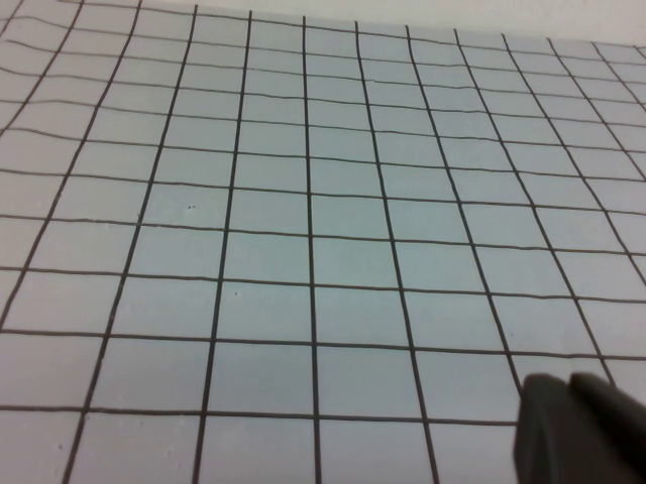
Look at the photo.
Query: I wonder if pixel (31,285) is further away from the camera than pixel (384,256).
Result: No
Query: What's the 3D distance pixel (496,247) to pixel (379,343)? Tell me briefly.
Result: A straight line from pixel (496,247) to pixel (379,343) would be 11.9cm long.
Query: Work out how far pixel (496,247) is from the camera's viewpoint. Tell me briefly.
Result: The distance between the lens and pixel (496,247) is 39.4cm.
